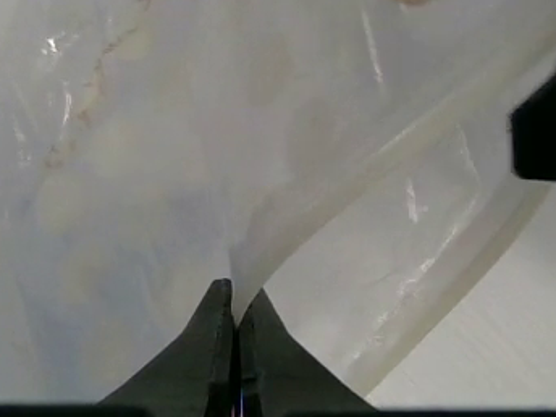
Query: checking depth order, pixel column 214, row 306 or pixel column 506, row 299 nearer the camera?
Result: pixel column 214, row 306
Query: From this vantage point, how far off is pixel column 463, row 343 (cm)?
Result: 36.1 cm
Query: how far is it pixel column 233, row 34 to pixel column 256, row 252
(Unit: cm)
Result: 13.5 cm
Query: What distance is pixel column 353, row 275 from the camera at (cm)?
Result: 36.4 cm
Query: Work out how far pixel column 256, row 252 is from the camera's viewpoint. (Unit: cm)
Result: 36.2 cm
